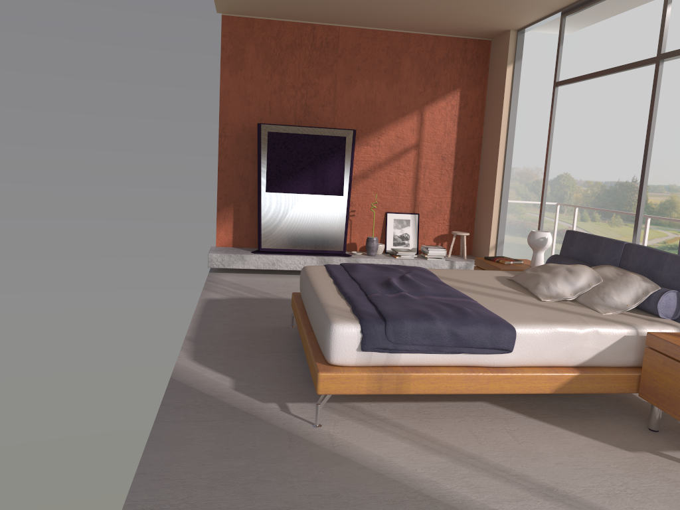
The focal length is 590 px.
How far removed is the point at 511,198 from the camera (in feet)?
79.2

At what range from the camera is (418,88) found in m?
7.71

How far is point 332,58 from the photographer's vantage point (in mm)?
7492

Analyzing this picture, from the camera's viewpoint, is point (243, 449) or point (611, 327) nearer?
point (243, 449)

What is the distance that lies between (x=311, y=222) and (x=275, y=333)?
104 inches

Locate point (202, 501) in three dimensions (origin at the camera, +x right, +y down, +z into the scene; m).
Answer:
(-0.57, 1.02, 2.44)

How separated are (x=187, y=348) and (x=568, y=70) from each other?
2208 cm

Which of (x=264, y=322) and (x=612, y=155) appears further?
(x=612, y=155)

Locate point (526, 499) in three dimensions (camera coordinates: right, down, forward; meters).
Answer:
(0.82, 1.08, 2.60)

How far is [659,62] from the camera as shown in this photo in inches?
185

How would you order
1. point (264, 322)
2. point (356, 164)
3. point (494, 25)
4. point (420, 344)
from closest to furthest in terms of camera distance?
point (420, 344) < point (264, 322) < point (494, 25) < point (356, 164)

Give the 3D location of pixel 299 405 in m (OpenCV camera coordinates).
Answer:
(-0.24, 0.88, 3.46)

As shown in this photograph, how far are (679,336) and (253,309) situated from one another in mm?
3593

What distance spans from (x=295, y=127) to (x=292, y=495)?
5332mm

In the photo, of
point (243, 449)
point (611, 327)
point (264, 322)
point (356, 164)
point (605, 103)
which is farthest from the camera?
point (605, 103)

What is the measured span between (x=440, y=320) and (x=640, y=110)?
21.7 meters

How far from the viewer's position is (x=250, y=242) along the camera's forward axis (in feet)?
25.3

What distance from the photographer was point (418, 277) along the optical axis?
14.6ft

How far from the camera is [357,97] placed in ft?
25.0

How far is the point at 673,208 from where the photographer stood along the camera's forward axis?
2121cm

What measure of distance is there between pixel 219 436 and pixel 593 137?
22.5m

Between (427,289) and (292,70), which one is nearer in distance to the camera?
(427,289)

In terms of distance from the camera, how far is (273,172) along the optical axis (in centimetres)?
719
